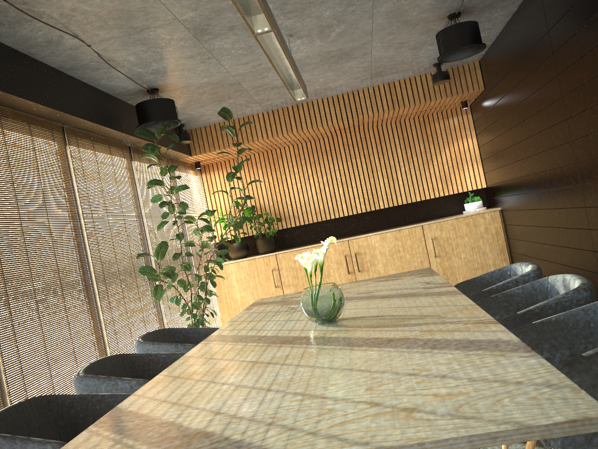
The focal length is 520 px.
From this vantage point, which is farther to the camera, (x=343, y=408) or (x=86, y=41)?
(x=86, y=41)

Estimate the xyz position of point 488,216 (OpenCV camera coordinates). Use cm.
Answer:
(302, -13, 825)

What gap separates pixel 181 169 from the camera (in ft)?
27.8

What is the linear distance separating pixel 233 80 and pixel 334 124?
2222mm

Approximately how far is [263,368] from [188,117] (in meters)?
5.70

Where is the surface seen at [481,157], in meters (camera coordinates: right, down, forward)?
(3.10, -1.14, 8.80)

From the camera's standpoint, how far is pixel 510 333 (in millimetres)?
2267

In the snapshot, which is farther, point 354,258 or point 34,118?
point 354,258

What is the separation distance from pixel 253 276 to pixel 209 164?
227 centimetres

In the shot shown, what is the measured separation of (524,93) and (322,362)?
4.96 meters

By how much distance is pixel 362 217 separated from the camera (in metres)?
9.31

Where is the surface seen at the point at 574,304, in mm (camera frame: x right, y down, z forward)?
(1546, 448, 2908)

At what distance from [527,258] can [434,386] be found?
243 inches

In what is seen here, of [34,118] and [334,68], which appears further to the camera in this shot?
[334,68]

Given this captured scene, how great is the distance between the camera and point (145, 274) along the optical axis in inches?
241

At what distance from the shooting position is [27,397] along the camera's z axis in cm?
396

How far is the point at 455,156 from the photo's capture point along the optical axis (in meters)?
8.90

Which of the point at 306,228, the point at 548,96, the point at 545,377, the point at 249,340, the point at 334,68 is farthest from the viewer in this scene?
the point at 306,228

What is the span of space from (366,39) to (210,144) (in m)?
3.40

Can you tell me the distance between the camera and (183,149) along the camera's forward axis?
803cm

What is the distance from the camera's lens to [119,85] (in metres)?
5.66

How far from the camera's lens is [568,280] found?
3.22 metres

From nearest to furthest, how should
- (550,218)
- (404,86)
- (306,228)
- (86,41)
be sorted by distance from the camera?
(86,41), (550,218), (404,86), (306,228)
